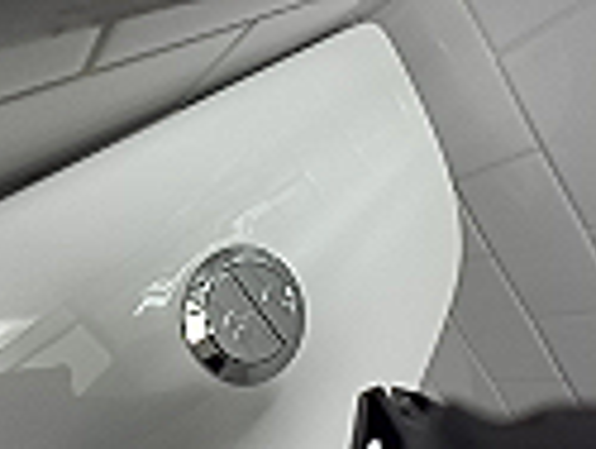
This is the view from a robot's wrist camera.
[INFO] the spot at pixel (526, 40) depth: 28.9 cm.
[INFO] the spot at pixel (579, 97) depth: 28.7 cm.
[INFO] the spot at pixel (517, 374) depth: 43.4 cm.
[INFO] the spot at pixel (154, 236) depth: 17.4 cm.
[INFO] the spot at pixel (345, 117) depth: 25.8 cm.
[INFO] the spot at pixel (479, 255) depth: 39.3 cm.
